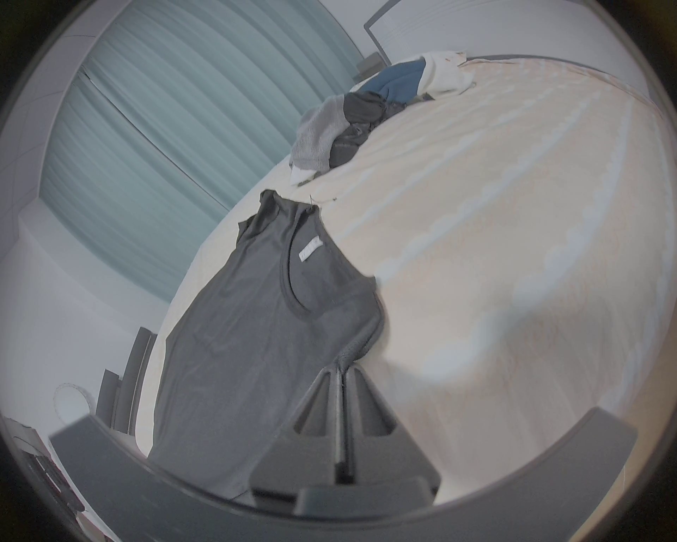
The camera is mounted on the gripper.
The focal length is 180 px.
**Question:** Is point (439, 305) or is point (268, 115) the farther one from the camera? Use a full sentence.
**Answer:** Of the pair point (439, 305) and point (268, 115), the one farther out is point (268, 115).

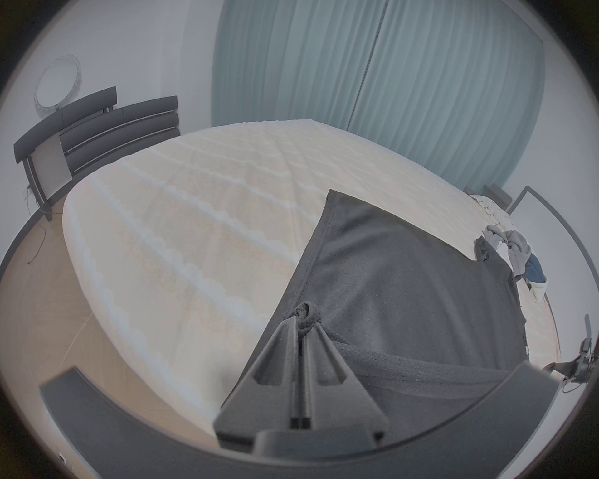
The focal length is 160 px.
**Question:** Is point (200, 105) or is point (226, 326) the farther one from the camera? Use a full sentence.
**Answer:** Of the pair point (200, 105) and point (226, 326), the one farther out is point (200, 105).

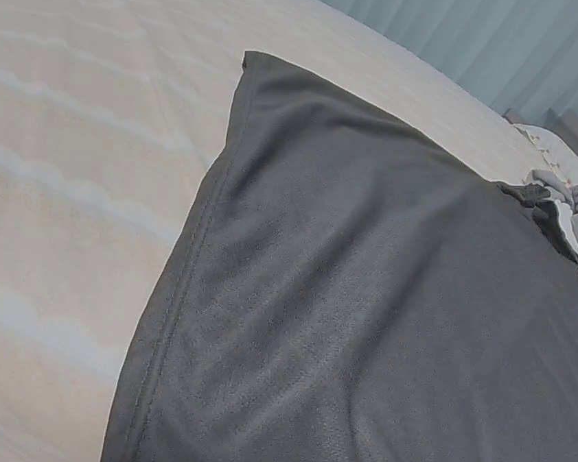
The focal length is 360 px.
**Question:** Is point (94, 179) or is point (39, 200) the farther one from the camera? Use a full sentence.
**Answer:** Of the pair point (94, 179) and point (39, 200), the one farther out is point (94, 179).

